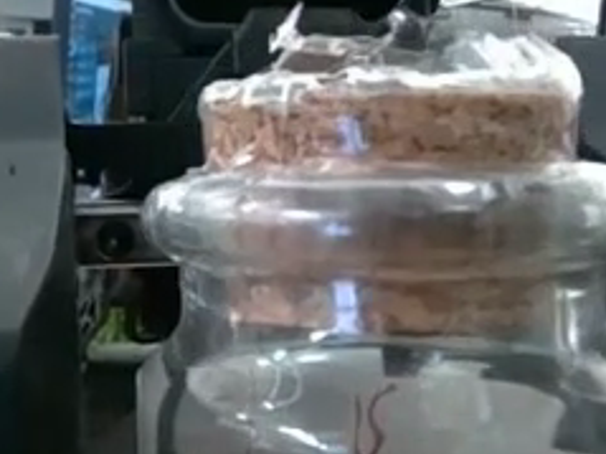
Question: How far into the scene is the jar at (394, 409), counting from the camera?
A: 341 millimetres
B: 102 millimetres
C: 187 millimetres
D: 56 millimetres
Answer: D

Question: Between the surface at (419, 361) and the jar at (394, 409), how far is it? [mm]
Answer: 4 millimetres

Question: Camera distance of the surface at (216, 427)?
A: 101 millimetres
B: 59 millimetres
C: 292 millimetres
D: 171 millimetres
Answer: B

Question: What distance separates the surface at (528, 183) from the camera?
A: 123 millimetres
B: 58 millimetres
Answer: B

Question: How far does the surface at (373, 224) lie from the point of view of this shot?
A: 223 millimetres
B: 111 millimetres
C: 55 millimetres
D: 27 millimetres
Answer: C

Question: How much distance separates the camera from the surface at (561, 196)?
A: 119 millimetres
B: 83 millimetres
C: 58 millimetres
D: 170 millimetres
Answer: C

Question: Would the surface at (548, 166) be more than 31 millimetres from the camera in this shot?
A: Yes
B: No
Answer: A

